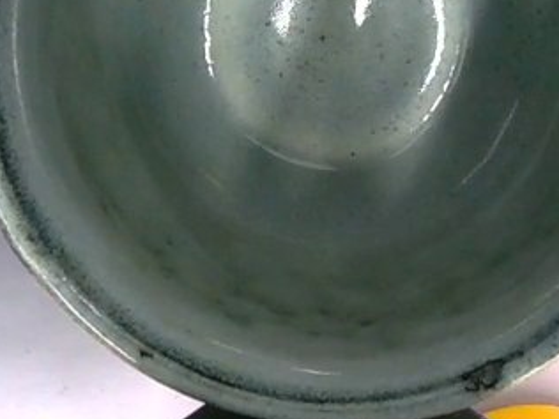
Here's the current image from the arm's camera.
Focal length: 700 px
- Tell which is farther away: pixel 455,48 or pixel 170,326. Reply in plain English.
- My answer is pixel 455,48.
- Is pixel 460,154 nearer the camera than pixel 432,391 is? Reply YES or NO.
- NO
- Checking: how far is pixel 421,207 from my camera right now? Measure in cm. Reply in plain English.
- Roughly 11.8 cm from the viewpoint.
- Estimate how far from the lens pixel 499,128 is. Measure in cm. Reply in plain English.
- About 11.5 cm.
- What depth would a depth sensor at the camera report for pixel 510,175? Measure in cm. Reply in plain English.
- Depth: 11.0 cm.
